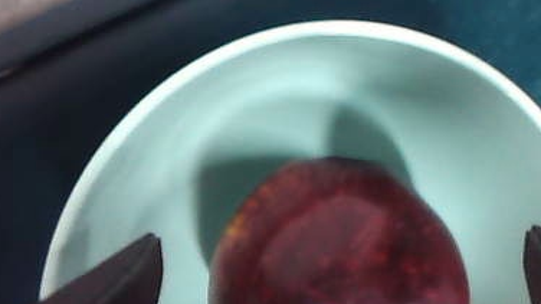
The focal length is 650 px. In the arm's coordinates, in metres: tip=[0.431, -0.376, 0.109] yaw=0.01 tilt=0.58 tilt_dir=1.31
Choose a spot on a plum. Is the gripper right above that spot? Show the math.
Plum: at (341, 290)
Going straight down, the gripper lands at: (336, 245)
Error right in the picture ≈ 0.001 m
Error up in the picture ≈ -0.009 m
Picture right, in the arm's axes = (cos(yaw), sin(yaw)) = (cos(0.01), sin(0.01)) = (1.000, 0.010)
Picture up, in the arm's axes = (-sin(yaw), cos(yaw)) = (-0.010, 1.000)
Move = error right * picture right + error up * picture up = 0.001 * (1.000, 0.010) + (-0.009) * (-0.010, 1.000) = (0.001, -0.009) m
Target = tip + move = (0.431, -0.376) + (0.001, -0.009) = (0.432, -0.385) m
Length of the move = sqrt(0.001^2 + (-0.009)^2) = 0.009 m
Lined up (within 0.02 m)? 0.009 < 0.02, so yes
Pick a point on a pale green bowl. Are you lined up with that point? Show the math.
Pale green bowl: at (507, 136)
Going straight down, the gripper lands at: (336, 245)
Error right in the picture ≈ 0.044 m
Error up in the picture ≈ 0.026 m
Picture right, in the arm's axes = (cos(yaw), sin(yaw)) = (cos(0.01), sin(0.01)) = (1.000, 0.010)
Picture up, in the arm's axes = (-sin(yaw), cos(yaw)) = (-0.010, 1.000)
Move = error right * picture right + error up * picture up = 0.044 * (1.000, 0.010) + 0.026 * (-0.010, 1.000) = (0.044, 0.026) m
Target = tip + move = (0.431, -0.376) + (0.044, 0.026) = (0.475, -0.350) m
Length of the move = sqrt(0.044^2 + 0.026^2) = 0.051 m
Lined up (within 0.02 m)? 0.051 >= 0.02, so no
